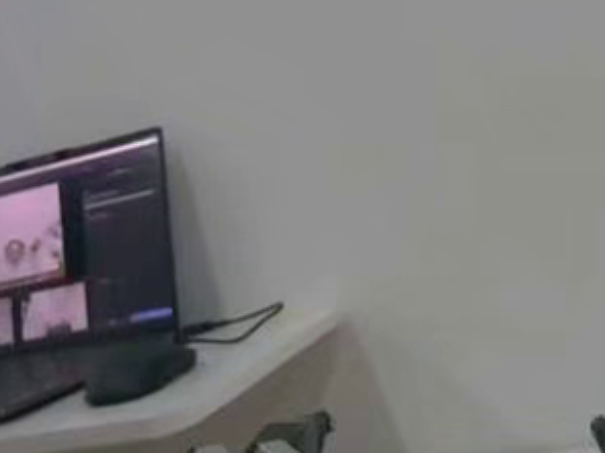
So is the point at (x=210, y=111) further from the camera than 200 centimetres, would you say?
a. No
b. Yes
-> a
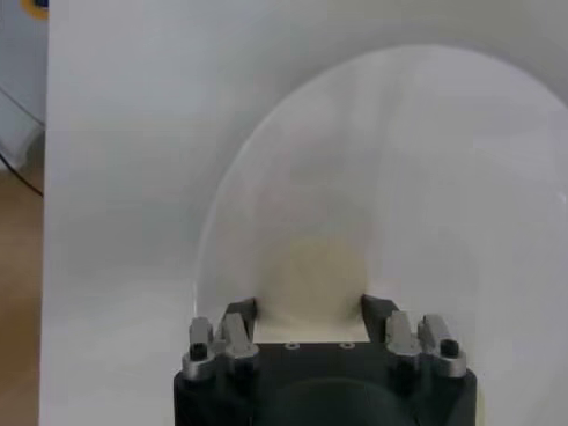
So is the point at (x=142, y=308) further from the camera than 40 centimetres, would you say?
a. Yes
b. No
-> b
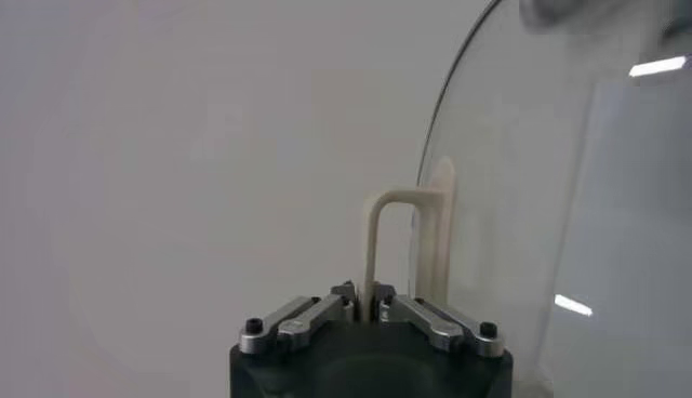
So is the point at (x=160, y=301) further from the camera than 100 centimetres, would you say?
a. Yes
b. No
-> b
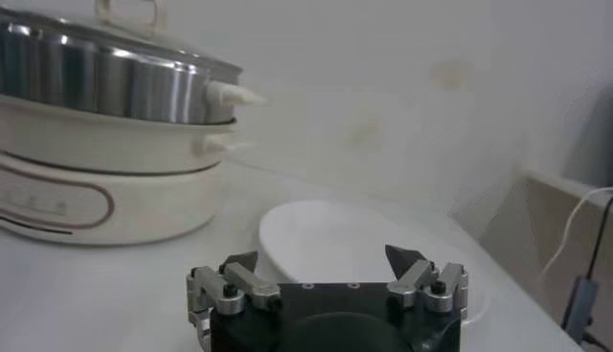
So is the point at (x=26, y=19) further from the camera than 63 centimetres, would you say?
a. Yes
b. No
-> b
